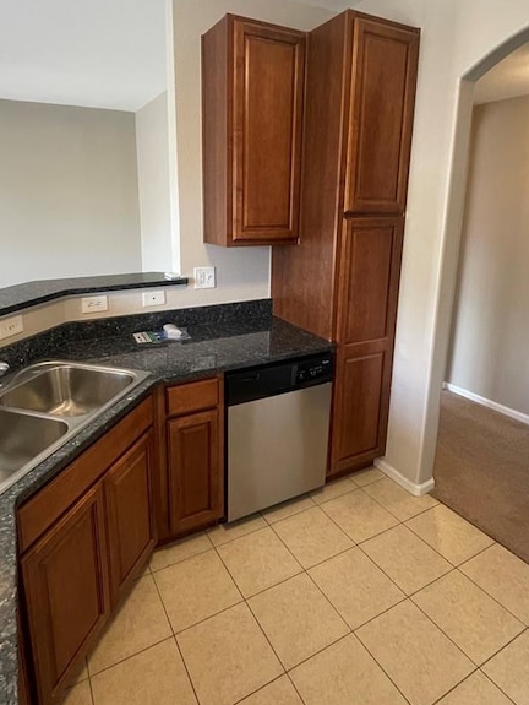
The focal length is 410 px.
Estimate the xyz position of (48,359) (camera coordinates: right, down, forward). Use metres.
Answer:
(-0.98, 0.02, 1.85)

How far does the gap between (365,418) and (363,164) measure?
4.51 ft

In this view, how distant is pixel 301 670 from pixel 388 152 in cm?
217

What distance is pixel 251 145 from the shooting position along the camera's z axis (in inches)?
73.9

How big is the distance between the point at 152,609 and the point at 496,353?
3081mm

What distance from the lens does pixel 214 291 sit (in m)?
2.39

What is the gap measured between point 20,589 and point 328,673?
111 centimetres

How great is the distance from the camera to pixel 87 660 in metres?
1.64

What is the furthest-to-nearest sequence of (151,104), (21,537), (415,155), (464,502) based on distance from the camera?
(151,104) > (464,502) > (415,155) > (21,537)

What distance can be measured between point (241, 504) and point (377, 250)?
4.74ft

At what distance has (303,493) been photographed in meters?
2.40

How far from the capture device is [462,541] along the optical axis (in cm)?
223

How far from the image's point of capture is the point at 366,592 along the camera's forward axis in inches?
76.8

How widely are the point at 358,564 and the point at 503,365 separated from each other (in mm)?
2229

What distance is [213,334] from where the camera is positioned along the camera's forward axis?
2.29m

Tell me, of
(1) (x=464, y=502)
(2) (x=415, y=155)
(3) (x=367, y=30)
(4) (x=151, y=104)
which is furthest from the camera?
(4) (x=151, y=104)

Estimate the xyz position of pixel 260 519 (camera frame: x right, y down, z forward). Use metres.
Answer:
(-0.03, 0.83, 2.30)

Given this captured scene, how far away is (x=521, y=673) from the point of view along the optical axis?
169 centimetres

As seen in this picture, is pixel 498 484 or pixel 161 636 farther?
pixel 498 484

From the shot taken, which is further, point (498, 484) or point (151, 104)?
point (151, 104)

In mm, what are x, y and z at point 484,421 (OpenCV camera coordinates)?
(1686, 483, 3414)

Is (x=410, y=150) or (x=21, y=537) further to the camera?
(x=410, y=150)

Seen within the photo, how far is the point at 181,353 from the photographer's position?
1.99 meters
